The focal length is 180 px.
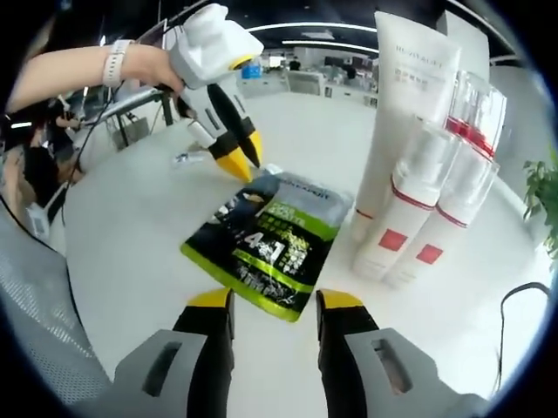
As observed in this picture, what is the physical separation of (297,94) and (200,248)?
100.2 centimetres

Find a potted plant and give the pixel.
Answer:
(546, 192)

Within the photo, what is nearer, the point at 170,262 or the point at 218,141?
the point at 170,262

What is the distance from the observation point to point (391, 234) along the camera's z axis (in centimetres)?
9.3

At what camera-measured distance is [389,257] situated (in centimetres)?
10.3

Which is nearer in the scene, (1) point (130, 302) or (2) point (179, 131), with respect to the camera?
(1) point (130, 302)

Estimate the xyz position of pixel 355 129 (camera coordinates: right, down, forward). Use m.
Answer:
(0.205, -0.209, 0.416)

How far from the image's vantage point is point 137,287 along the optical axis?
11.7cm

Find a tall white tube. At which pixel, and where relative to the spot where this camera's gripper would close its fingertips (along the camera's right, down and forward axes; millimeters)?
(404, 114), offset (66, -112, -48)

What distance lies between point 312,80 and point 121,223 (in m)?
1.984

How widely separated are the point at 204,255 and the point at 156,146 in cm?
34.4

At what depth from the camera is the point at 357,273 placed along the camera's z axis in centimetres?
13.3

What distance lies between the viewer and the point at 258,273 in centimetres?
13.4

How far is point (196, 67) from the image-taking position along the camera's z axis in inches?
4.65

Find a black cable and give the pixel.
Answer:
(528, 286)

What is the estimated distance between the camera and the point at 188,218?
180mm

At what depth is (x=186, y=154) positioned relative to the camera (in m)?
0.293

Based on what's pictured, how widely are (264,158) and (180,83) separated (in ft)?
0.548

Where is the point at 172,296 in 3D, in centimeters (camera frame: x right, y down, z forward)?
(-8.1, 6.8, 11.7)

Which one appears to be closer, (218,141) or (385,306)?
(385,306)
